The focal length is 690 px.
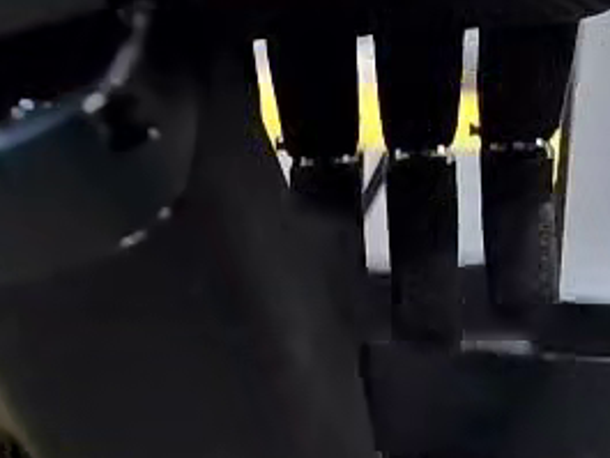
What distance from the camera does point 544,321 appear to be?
0.121m

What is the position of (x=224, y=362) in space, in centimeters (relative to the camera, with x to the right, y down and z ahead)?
(-0.8, 1.2, 6.4)

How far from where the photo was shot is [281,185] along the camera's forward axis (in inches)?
2.65

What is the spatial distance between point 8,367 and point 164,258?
1.8 cm

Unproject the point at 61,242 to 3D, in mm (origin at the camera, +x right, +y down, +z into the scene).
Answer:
(-20, 1, 58)

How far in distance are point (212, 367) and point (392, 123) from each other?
0.201ft

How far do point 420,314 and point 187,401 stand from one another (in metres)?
0.059

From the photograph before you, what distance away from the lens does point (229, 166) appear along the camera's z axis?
2.41 inches

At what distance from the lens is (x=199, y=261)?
0.199ft

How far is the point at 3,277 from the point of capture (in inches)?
2.36

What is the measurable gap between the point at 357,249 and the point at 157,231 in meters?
0.060

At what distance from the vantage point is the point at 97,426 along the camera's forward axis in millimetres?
66

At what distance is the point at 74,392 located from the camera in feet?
0.212

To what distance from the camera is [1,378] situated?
0.209ft

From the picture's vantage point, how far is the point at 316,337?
0.226 feet

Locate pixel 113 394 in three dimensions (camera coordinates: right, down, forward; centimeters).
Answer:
(-1.8, 1.5, 6.5)
